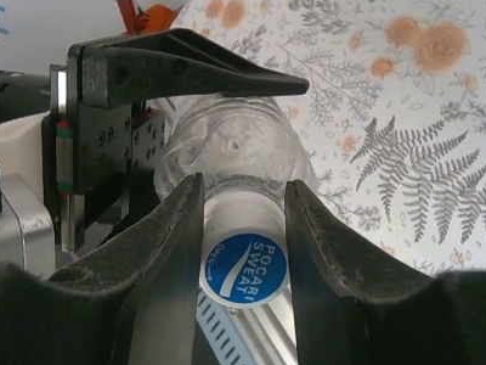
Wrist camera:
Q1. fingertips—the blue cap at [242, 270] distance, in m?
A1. I estimate 0.026 meters.

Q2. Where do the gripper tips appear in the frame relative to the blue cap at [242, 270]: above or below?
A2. The gripper tips appear above the blue cap at [242, 270] in the frame.

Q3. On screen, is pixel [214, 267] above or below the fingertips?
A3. In the camera image, pixel [214, 267] is below the fingertips.

